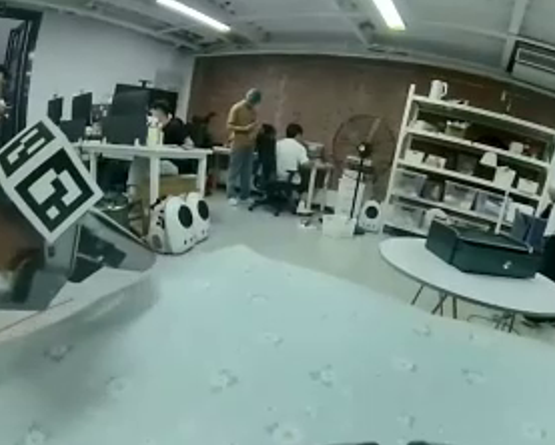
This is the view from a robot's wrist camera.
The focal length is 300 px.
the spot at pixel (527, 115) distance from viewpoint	127.5 in
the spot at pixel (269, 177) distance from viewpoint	167.7 in
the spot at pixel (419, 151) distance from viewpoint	157.4 in
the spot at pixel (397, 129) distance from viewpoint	171.5 in
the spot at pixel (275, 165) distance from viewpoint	165.7 in
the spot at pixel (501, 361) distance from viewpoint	9.9 in
